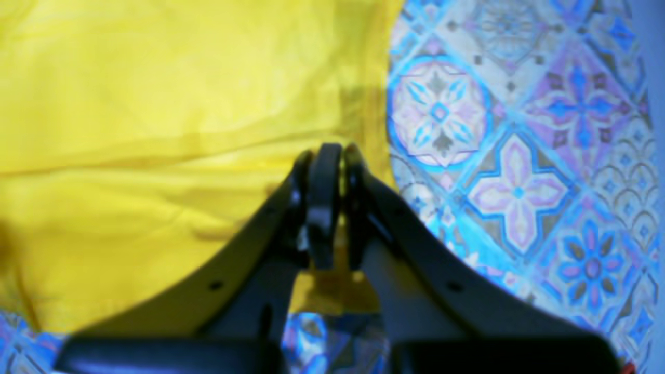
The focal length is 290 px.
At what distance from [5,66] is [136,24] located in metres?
0.086

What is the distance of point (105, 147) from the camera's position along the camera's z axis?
18.7 cm

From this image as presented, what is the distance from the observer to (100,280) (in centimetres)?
18.6

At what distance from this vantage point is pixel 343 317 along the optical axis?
0.670 feet

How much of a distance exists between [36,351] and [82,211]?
0.095 m

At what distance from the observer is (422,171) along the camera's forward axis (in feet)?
0.705

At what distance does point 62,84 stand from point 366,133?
8.08 inches

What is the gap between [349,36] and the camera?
210 millimetres

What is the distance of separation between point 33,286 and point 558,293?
0.376m

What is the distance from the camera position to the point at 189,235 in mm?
193

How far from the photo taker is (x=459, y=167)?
21.9cm

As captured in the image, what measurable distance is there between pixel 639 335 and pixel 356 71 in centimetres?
31.9

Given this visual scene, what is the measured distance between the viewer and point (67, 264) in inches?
7.23

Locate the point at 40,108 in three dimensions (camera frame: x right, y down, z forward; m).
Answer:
(-0.189, -0.051, 0.183)

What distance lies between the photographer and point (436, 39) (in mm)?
218

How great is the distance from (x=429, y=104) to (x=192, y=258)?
8.03 inches

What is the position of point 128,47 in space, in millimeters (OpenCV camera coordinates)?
(-136, -94, 190)

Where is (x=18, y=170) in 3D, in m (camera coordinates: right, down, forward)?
(-0.202, -0.011, 0.181)
